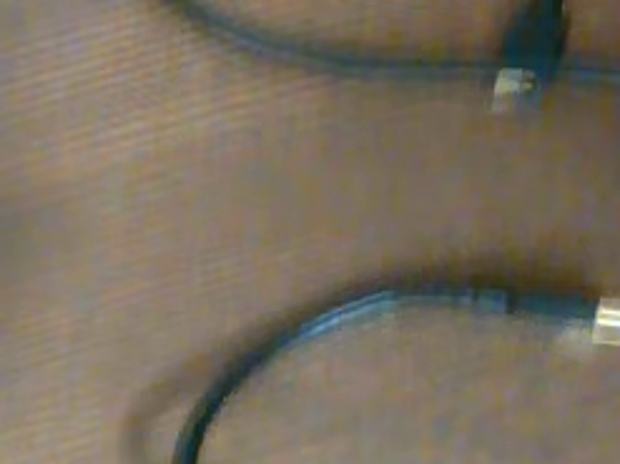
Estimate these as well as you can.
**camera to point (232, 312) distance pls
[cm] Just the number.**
20.8

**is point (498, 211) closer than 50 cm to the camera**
yes

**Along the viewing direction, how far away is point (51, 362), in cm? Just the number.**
19.9

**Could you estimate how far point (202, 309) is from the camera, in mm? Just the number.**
207

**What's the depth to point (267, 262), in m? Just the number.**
0.212

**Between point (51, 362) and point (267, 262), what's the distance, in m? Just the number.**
0.060

